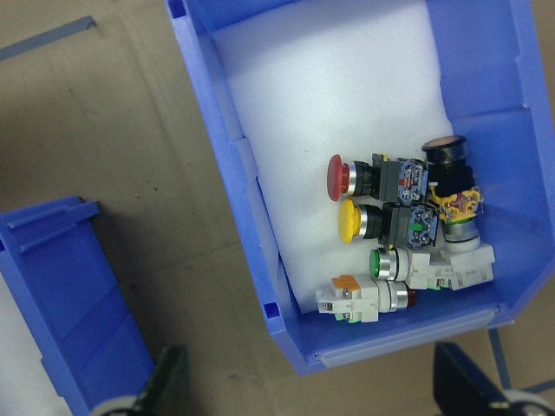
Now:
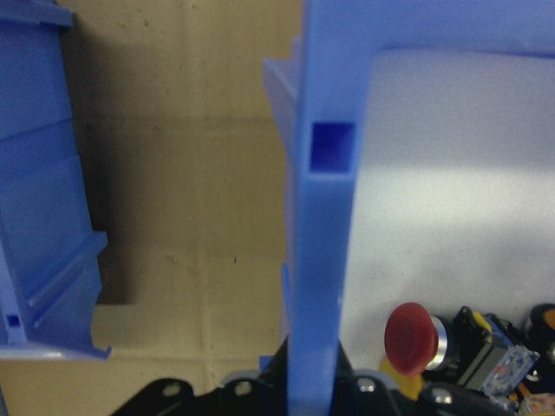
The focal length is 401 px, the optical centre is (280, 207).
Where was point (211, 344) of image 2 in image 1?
out of view
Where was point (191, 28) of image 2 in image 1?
[192, 180]
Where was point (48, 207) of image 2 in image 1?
[120, 370]
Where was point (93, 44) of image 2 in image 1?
[118, 219]
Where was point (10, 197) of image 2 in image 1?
[90, 375]
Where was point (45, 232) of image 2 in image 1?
[123, 394]
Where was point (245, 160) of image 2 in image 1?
hidden
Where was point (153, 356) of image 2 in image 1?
out of view
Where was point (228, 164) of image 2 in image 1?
hidden
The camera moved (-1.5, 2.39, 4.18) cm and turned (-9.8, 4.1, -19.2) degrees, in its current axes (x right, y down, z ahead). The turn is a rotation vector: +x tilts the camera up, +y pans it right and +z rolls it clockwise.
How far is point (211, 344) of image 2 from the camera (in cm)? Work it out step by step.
In image 1: out of view, so can't triangulate
Estimated depth ≈ 41.9 cm
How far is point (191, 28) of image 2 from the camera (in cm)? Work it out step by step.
In image 1: (192, 180)
Lens distortion: small
Without the rotation = (192, 180) rotated by (9.8, -4.1, 19.2) degrees = (185, 76)
Parallax in y = 76 − 28 = 48 px
Pixels from centre = 76 − 207 = -131 px
Depth = (focal length × move down − pixels from centre × move ahead) / parallax = (401 × 2.39 − (-131) × 4.18) / 48 = (958.39 − (-547.58)) / 48 = 1505.97 / 48 = 31.4 cm
